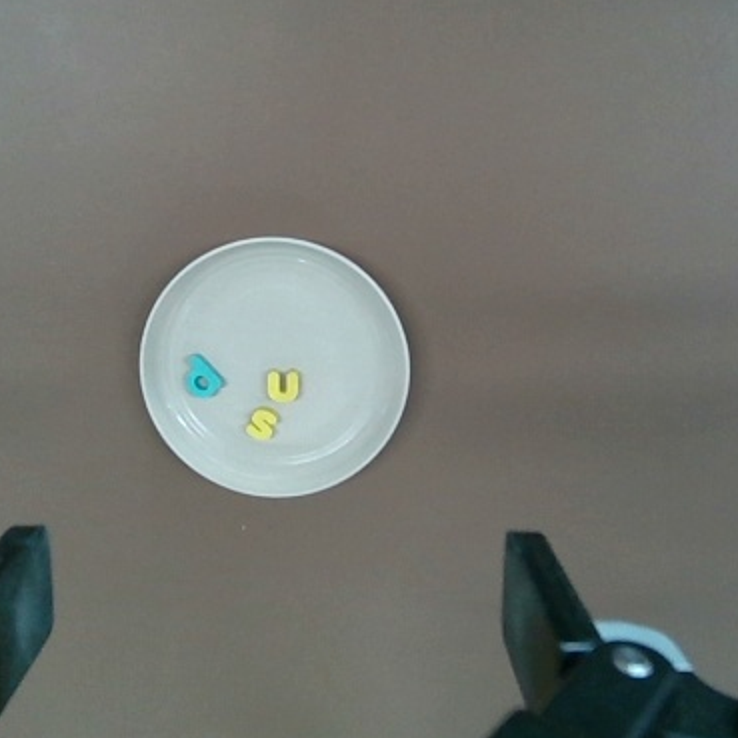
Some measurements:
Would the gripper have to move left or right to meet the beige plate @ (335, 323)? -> Right.
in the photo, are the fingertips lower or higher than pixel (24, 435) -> Lower.
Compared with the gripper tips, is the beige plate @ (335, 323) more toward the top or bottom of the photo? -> Top.
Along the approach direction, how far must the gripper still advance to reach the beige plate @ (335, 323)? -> 41.5 cm.
